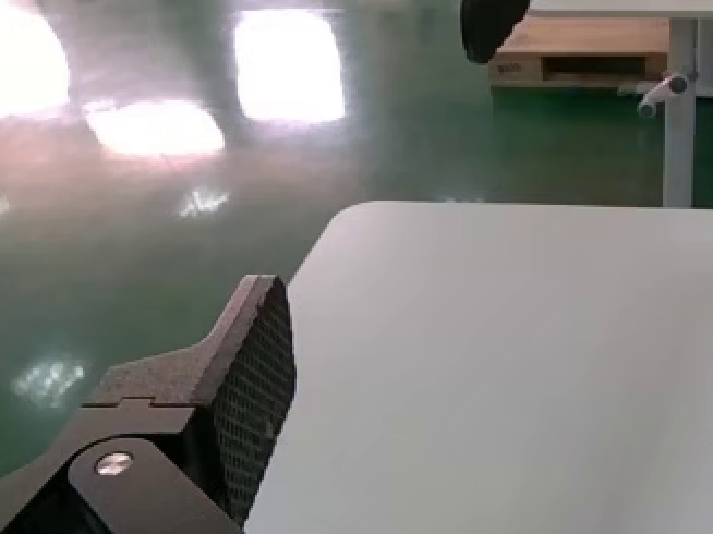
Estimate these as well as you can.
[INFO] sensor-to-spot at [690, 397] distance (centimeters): 78
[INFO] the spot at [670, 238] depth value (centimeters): 98
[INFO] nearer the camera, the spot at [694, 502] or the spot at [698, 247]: spot at [694, 502]
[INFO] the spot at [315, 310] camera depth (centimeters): 91
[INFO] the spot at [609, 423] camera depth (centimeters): 76
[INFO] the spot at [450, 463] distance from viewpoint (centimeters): 74
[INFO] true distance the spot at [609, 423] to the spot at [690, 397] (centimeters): 8
